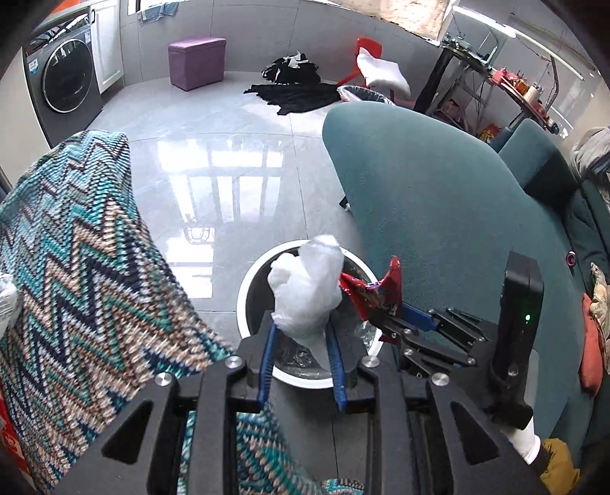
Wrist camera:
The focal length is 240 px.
Query: Tell me the distance from the viewpoint to the point at (302, 79).
Options: 2461 mm | 1290 mm
Result: 1290 mm
Query: How far back from the lens is the point at (431, 368)?
Options: 61 mm | 131 mm
Result: 131 mm
Query: From the point at (379, 89), how far is the point at (302, 79)?
Options: 137 mm | 530 mm | 269 mm | 1044 mm
Result: 530 mm
Query: What's the range from the camera to the point at (313, 391)?
Options: 350 mm | 236 mm | 520 mm
Result: 520 mm
Query: What is the distance between the camera and the point at (230, 252)?
Options: 675 mm | 318 mm | 150 mm
Result: 675 mm
Query: In this picture, how far from the camera is the point at (157, 233)?
Options: 649 mm | 331 mm | 169 mm | 1274 mm
Result: 649 mm
